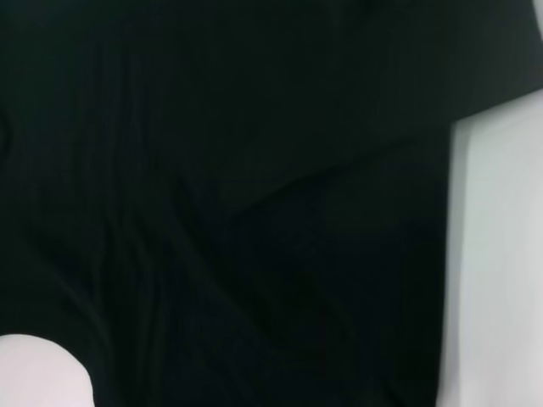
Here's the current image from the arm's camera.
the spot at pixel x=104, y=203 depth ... 351 millimeters.
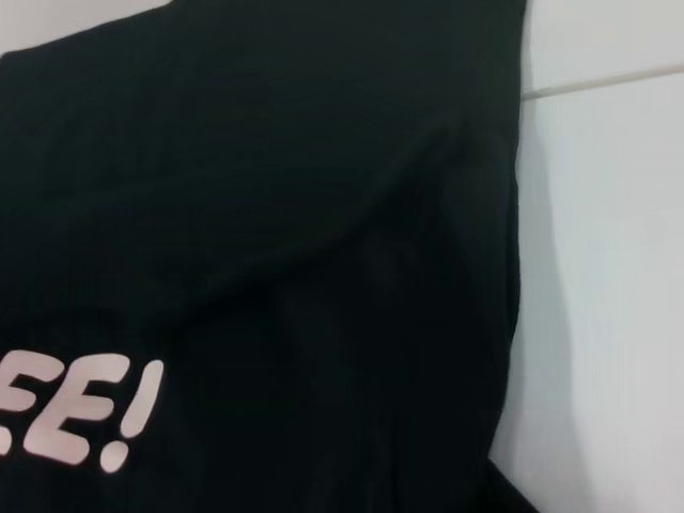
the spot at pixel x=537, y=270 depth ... 263 millimeters.
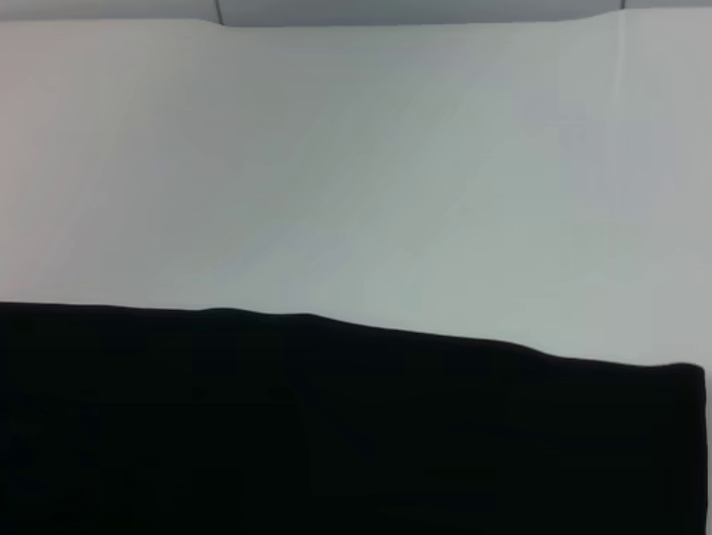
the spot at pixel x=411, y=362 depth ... 425 millimeters.
